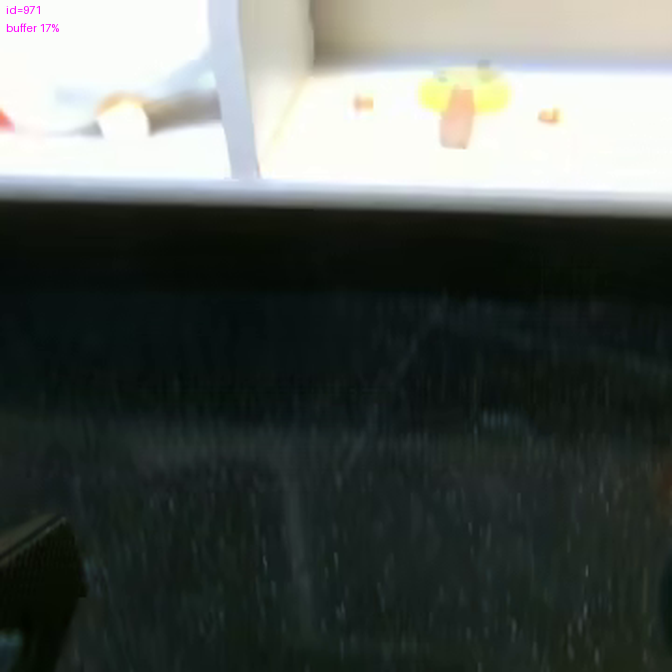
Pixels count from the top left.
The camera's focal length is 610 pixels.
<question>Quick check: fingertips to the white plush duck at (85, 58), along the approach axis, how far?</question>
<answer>21.8 cm</answer>
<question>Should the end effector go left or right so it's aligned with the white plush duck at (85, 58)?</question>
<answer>left</answer>
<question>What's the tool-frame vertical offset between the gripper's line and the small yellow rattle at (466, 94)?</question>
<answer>3.6 cm up</answer>
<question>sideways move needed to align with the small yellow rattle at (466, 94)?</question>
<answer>4.5 cm to the right</answer>
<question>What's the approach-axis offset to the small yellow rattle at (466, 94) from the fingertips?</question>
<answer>27.5 cm</answer>
